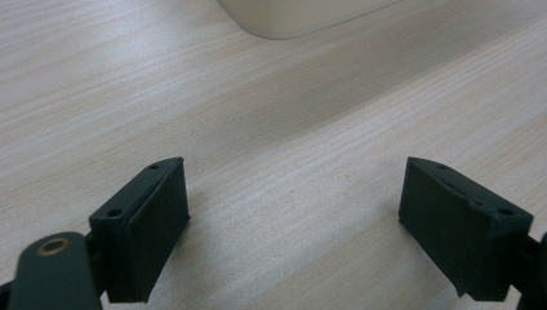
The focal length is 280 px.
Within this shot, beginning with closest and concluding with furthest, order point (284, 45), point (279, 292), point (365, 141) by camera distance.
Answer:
point (279, 292) → point (365, 141) → point (284, 45)

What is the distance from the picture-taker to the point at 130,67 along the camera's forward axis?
0.140 meters

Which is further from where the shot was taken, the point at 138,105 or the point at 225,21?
the point at 225,21

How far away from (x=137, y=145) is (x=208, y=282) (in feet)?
0.209

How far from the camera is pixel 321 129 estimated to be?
12.4 centimetres

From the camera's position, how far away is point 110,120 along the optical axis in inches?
4.87

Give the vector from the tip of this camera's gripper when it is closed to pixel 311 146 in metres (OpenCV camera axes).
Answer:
(0.007, -0.011, 0.006)

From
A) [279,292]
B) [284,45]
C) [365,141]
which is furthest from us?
[284,45]

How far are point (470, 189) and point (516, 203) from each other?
2.43 inches

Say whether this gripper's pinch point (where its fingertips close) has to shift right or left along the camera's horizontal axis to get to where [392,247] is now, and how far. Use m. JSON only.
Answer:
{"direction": "right", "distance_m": 0.033}

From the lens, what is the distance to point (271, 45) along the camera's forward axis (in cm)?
14.9

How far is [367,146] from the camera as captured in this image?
0.120 metres

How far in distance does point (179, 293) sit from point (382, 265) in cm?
7.0

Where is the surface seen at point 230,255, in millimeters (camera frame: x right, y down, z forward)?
(-15, 35, 98)

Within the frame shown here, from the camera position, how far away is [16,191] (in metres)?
0.106

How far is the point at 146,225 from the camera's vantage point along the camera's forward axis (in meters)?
0.065

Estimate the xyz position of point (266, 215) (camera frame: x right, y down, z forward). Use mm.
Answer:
(-3, 22, 105)

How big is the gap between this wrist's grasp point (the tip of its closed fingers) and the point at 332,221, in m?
0.023

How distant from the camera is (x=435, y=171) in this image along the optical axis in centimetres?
7.8

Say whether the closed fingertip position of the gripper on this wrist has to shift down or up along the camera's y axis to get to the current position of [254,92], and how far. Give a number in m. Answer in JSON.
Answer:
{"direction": "up", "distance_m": 0.037}

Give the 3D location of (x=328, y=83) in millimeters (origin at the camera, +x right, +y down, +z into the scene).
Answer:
(27, -35, 137)

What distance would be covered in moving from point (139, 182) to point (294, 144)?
0.066 metres

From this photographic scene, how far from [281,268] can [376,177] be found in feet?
0.170

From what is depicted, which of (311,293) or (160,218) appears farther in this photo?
(311,293)

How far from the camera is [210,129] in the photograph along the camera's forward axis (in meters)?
0.122

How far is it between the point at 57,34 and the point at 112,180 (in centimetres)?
10.1

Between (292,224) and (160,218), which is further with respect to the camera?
(292,224)
